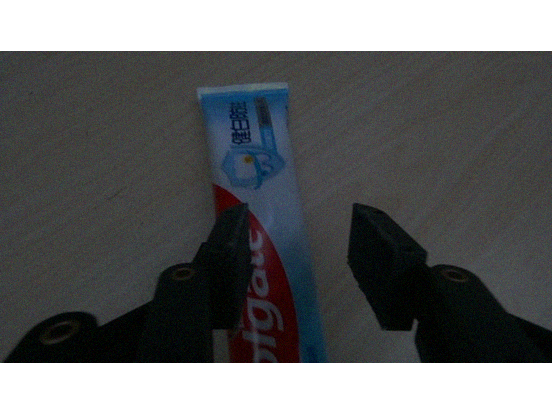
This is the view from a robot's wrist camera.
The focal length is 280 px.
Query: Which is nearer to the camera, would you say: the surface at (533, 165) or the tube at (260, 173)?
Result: the tube at (260, 173)
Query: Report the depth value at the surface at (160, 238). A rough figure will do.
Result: 16 centimeters
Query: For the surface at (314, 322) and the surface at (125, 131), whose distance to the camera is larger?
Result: the surface at (125, 131)
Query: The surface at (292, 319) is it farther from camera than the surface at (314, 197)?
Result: no
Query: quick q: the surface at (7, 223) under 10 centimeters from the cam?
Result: no
